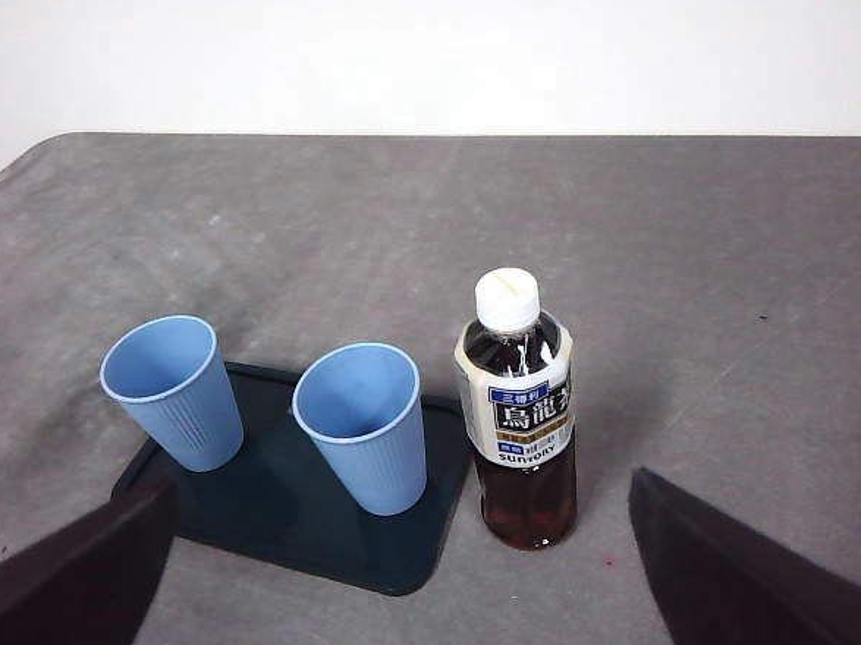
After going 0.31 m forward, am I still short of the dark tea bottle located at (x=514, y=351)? no
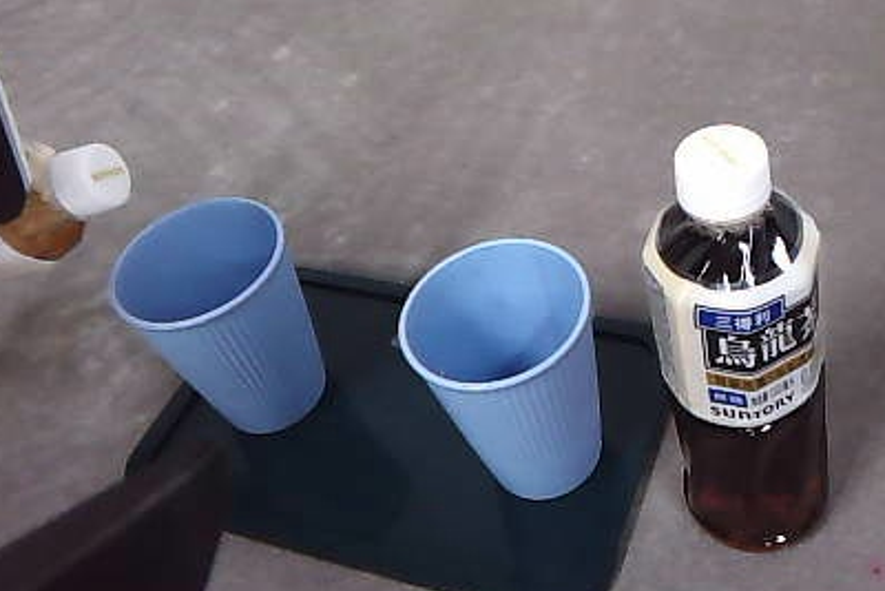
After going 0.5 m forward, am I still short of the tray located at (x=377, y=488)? no
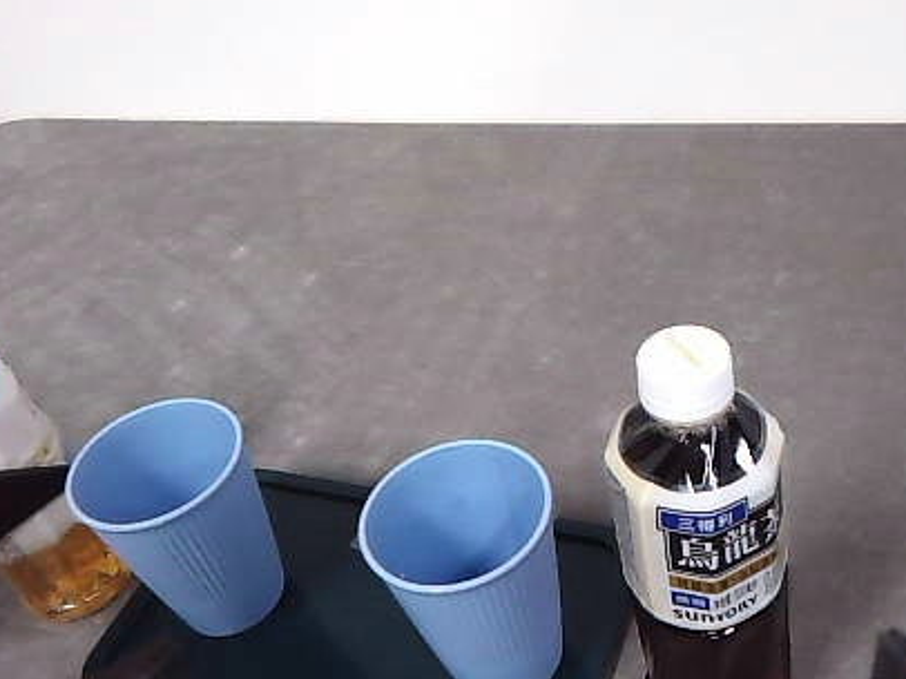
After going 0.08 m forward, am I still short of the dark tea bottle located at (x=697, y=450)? yes
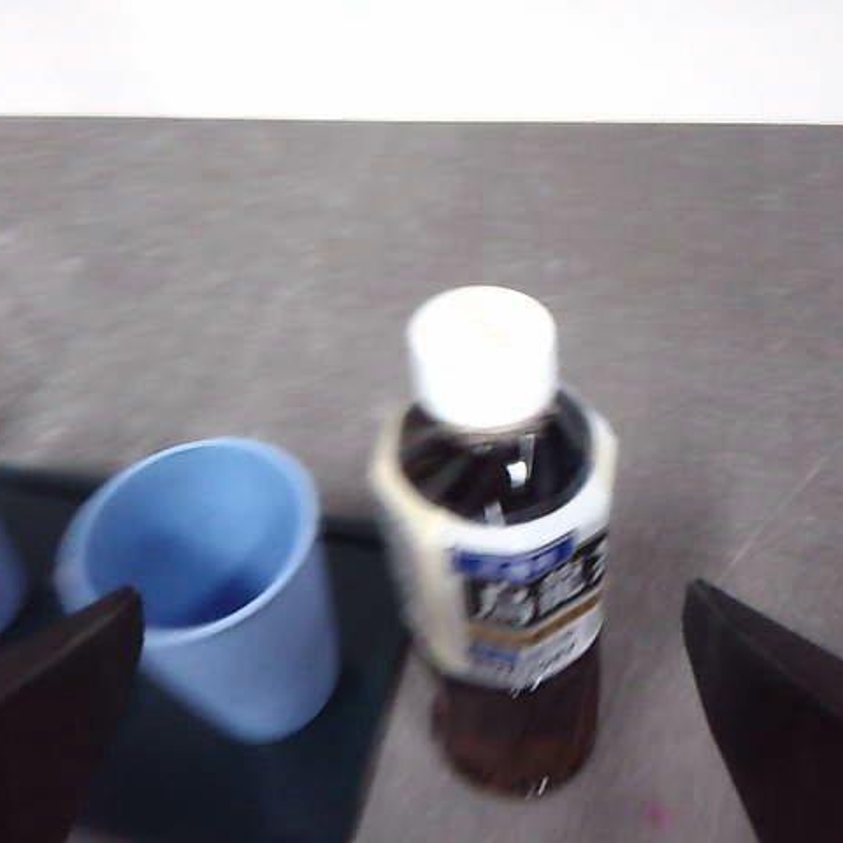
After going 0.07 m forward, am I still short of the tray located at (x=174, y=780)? yes
